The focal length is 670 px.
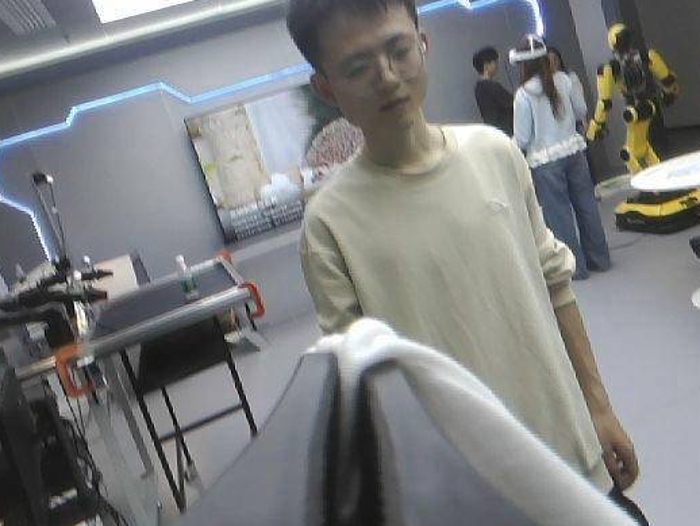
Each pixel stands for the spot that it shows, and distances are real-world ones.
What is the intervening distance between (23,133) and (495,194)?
5855 mm

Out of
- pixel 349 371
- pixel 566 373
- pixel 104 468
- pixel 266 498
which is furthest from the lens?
pixel 104 468

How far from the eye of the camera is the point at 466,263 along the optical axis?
1153 millimetres

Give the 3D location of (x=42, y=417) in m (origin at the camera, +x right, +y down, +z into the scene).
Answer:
(-1.146, 0.572, 2.549)

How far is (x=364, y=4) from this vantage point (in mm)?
958

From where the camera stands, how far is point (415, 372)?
120 millimetres

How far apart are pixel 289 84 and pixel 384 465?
6.47 meters

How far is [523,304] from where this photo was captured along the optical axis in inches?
45.96

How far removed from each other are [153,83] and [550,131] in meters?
3.64

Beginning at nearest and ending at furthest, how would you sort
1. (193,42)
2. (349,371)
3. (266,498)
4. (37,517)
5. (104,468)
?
(266,498) → (349,371) → (37,517) → (104,468) → (193,42)

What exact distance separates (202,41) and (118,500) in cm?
437.7

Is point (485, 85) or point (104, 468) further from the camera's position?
point (485, 85)

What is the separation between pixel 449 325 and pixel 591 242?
3897 mm

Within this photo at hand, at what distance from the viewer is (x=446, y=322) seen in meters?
1.15

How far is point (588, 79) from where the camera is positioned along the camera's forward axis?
19.817 feet

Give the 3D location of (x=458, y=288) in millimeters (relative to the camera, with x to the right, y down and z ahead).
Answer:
(187, 44, 1151)

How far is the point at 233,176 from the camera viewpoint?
6.23 meters

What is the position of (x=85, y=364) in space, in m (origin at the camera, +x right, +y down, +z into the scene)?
(-1.104, 0.422, 2.837)

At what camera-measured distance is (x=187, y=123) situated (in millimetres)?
6161

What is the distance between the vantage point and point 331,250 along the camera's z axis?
117.3 centimetres

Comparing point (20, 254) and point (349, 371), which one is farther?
point (20, 254)

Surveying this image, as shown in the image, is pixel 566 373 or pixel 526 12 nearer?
pixel 566 373

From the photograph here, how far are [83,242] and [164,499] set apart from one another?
319.1 centimetres
